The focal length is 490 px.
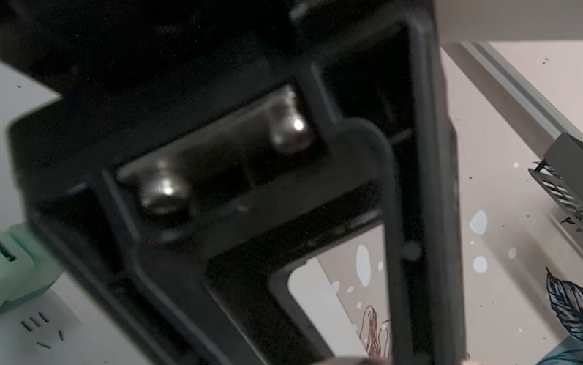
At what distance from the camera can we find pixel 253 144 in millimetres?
74

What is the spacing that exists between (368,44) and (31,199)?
48 mm

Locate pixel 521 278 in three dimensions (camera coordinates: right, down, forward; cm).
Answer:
(32.9, 12.8, 64.9)

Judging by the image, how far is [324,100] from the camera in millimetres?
66

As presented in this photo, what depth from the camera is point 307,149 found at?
74 mm

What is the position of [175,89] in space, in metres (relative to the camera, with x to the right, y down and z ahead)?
(-0.014, -0.012, 0.073)

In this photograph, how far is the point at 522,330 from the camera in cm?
62.5

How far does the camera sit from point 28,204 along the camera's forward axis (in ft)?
0.247

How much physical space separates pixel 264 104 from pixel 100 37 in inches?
0.86

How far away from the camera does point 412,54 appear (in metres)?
0.063

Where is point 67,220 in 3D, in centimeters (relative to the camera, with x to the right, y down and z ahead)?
(-2.9, 0.5, 7.7)

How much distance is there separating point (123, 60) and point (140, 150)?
12 mm

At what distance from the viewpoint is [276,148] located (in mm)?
73

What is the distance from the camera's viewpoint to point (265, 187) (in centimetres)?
7.4

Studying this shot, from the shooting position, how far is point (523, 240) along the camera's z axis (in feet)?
2.177
